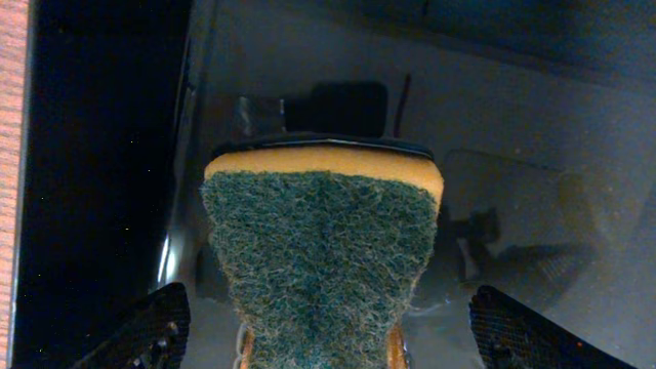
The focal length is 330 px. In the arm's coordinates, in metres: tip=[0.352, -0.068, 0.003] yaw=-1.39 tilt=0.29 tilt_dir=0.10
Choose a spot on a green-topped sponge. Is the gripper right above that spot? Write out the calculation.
Green-topped sponge: pixel (323, 246)
Where the gripper would land: (325, 303)
Offset right in the image ~ -0.001 m
Offset up in the image ~ 0.023 m
Image right, in the arm's axes = (cos(yaw), sin(yaw)) = (cos(-1.39), sin(-1.39)) = (0.180, -0.984)
Image up, in the arm's axes = (-sin(yaw), cos(yaw)) = (0.984, 0.180)
Move = offset right * image right + offset up * image up = -0.001 * (0.180, -0.984) + 0.023 * (0.984, 0.180) = (0.022, 0.005) m
New position = tip + move = (0.352, -0.068) + (0.022, 0.005) = (0.374, -0.063) m
Distance to move = sqrt(0.022**2 + 0.005**2) = 0.023 m
Lined up (within 0.02 m)? 0.023 >= 0.02, so no
